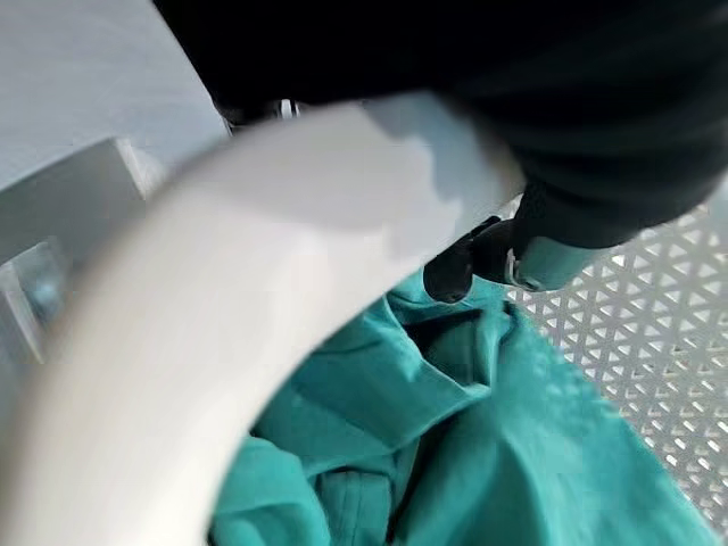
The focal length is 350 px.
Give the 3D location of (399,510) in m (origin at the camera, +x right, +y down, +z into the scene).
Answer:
(0.011, 0.090, 0.146)

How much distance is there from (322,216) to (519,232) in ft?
0.181

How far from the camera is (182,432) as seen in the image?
0.171ft

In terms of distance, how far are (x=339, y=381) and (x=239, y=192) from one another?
4.26 inches

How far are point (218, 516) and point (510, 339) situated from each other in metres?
0.154

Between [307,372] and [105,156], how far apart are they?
0.212 metres

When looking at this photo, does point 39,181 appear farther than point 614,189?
Yes

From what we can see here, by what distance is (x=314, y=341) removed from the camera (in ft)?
0.215

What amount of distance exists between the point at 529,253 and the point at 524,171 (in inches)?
1.02

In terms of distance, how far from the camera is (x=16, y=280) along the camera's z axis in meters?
0.224

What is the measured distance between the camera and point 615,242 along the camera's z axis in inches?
2.97

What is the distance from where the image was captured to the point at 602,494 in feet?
0.538

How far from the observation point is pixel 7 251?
22.6 centimetres

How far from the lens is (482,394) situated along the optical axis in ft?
0.539

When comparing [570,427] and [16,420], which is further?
[570,427]

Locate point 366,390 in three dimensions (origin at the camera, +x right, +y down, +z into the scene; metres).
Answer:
(-0.003, 0.041, 0.148)

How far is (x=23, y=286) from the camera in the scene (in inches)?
8.82

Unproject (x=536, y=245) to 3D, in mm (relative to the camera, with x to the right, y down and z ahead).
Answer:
(40, -12, 88)

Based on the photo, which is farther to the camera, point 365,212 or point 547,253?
point 547,253

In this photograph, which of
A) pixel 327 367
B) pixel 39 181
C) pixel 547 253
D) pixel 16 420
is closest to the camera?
pixel 16 420

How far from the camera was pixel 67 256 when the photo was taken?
0.742 ft

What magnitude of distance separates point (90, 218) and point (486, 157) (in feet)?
0.856

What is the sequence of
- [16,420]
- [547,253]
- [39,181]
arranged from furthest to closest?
1. [39,181]
2. [547,253]
3. [16,420]
